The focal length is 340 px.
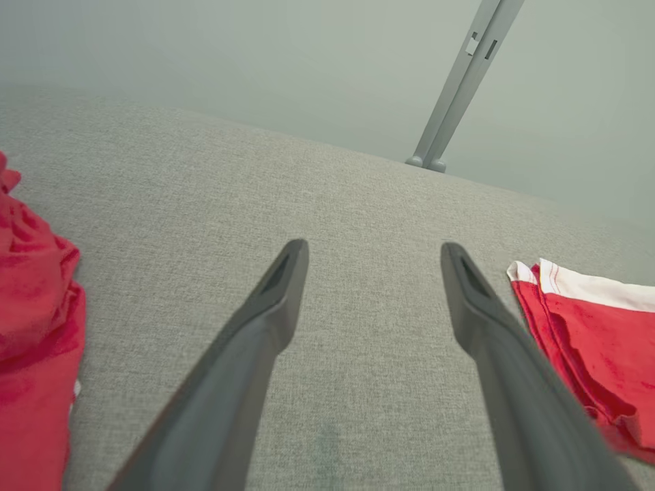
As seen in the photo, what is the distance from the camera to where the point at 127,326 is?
0.595 feet

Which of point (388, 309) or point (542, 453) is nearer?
point (542, 453)

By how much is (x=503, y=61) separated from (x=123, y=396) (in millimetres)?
704

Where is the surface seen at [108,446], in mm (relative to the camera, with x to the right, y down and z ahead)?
(-92, 85, 147)

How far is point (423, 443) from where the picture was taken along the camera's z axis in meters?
0.172

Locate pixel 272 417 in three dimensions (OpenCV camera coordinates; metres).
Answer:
(-0.027, 0.084, 0.167)

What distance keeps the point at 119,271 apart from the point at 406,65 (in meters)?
0.556

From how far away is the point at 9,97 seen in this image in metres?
0.310

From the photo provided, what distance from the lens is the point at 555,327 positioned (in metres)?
0.244

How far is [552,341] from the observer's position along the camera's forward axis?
235mm

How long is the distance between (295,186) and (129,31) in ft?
1.517

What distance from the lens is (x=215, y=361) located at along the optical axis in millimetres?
68

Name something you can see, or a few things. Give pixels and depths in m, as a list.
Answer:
- grey post (458, 89): 0.594 m

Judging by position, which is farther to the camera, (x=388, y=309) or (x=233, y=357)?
(x=388, y=309)

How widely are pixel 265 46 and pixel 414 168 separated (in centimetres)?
34.4

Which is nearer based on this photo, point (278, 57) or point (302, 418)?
point (302, 418)

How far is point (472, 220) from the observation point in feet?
1.080

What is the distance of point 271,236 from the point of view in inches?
9.70
